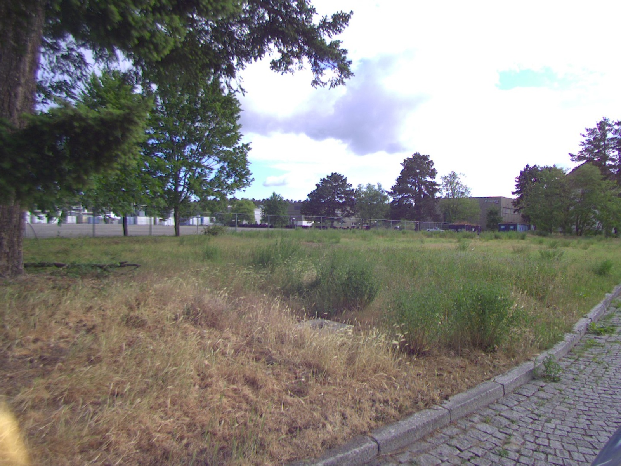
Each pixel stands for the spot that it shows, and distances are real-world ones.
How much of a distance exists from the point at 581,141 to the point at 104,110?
83203mm

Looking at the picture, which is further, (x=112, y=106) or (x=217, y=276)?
(x=217, y=276)

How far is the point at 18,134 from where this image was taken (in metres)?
3.86

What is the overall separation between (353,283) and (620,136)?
263 ft

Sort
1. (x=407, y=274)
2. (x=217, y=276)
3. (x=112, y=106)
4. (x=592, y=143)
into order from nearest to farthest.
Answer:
(x=112, y=106) → (x=217, y=276) → (x=407, y=274) → (x=592, y=143)

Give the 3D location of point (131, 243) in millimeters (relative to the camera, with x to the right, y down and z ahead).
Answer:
(-7879, 457, 17417)

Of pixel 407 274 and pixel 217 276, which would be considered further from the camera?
pixel 407 274

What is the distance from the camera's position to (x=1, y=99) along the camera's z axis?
5.32 metres

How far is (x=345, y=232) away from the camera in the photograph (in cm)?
3403

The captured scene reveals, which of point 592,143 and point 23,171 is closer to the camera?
point 23,171

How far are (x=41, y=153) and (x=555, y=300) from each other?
817cm

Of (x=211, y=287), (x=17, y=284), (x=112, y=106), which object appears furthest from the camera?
(x=211, y=287)

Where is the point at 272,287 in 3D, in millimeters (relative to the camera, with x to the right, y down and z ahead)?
(-700, 979, 7276)

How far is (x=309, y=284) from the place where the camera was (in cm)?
692

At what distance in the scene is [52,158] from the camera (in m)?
3.93

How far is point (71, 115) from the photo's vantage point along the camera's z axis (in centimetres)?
353

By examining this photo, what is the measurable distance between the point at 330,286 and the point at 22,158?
498 centimetres

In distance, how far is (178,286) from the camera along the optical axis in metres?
5.78

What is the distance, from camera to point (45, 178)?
389 cm

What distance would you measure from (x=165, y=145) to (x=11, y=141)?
68.0ft

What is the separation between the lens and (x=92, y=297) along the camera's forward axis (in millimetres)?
5084

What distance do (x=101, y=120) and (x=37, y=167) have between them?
83cm

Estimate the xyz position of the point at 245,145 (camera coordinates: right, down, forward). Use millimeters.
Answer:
(-4045, -5254, 24358)
